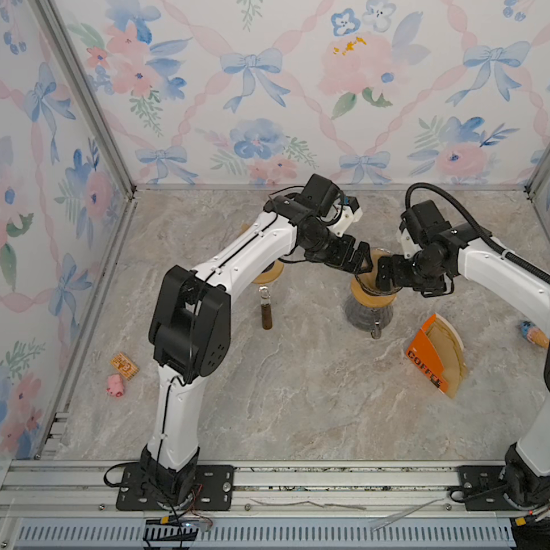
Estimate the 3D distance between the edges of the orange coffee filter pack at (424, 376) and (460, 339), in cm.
10.8
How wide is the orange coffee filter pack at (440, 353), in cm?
14.4
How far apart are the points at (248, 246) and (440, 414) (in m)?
0.547
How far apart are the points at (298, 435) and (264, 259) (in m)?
0.412
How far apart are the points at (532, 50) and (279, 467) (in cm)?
104.2
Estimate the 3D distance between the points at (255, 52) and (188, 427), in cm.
79.1
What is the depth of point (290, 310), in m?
0.990
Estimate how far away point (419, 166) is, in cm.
123.9
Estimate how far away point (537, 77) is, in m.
1.030
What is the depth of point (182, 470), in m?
0.646
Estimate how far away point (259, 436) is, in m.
0.814
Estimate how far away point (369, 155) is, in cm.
121.0
